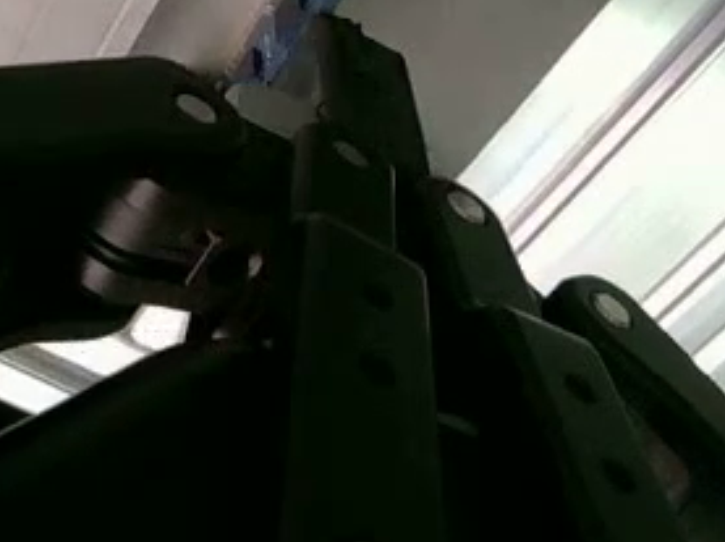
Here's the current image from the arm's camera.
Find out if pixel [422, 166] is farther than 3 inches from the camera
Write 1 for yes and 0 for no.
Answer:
1
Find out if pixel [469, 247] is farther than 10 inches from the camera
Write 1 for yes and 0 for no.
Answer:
0
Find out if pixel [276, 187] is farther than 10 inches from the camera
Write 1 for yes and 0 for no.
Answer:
0
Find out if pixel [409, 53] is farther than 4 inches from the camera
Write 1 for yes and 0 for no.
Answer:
1
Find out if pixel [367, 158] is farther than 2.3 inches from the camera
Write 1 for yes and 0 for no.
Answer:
1
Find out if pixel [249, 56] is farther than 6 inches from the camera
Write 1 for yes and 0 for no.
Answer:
1
